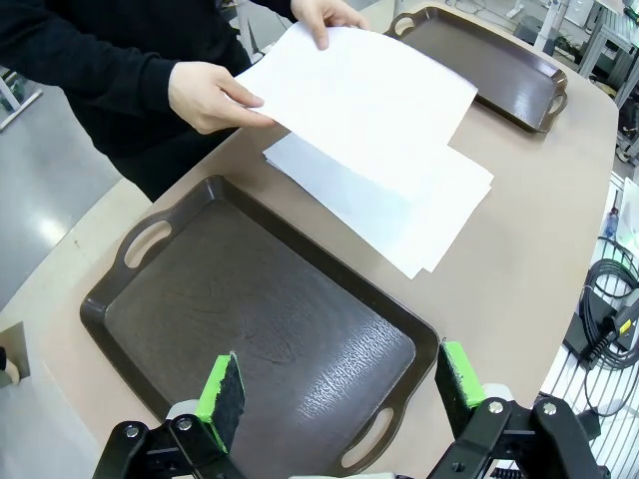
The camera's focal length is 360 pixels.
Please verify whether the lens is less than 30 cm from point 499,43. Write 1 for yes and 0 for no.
0
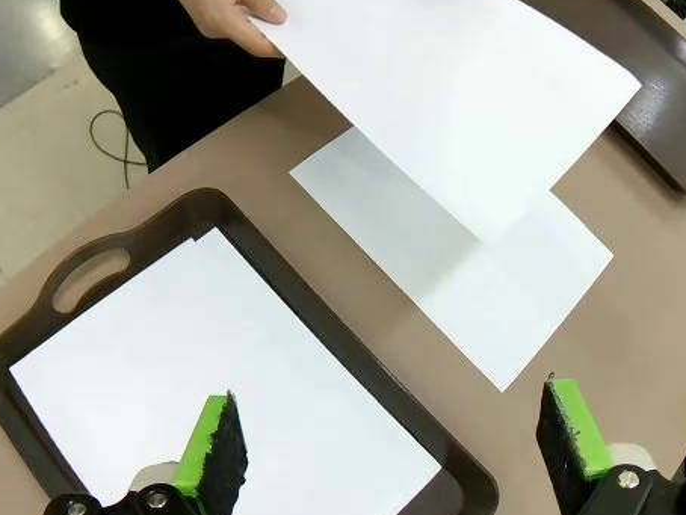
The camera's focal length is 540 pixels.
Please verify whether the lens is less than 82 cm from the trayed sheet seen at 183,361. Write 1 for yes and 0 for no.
1
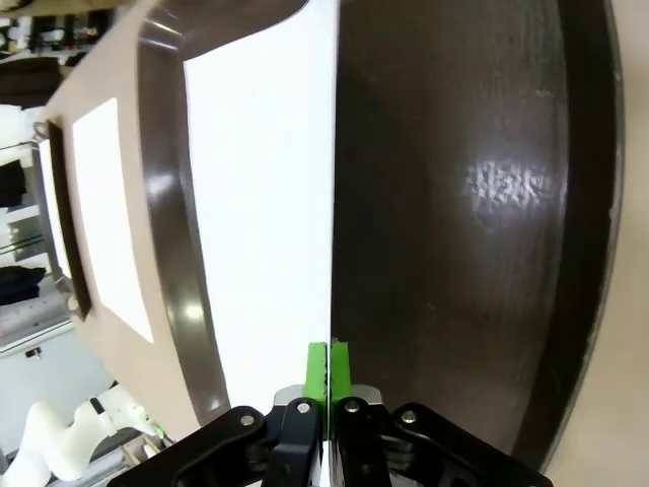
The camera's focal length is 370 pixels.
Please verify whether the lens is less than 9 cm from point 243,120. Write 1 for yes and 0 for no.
0
